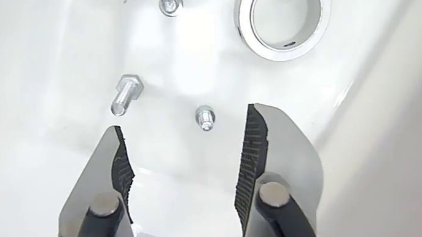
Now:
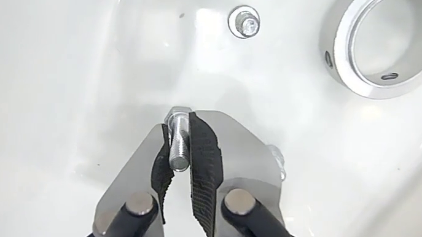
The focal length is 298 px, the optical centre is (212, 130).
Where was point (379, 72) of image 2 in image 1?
[281, 41]
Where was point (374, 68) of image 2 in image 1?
[274, 37]
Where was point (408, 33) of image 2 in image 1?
[301, 9]
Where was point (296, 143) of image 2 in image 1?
[225, 102]
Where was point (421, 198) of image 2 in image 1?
[333, 146]
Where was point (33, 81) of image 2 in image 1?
[7, 56]
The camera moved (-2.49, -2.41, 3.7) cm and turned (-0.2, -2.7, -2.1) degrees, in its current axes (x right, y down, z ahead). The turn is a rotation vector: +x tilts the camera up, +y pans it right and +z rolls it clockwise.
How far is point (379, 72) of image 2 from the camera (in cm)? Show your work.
Same point in image 1: (281, 41)
Lens distortion: too large to triangulate
Depth by eye ~ 13.1 cm
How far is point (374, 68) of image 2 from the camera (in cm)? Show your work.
Same point in image 1: (274, 37)
Lens distortion: too large to triangulate
Depth by eye ~ 13.0 cm
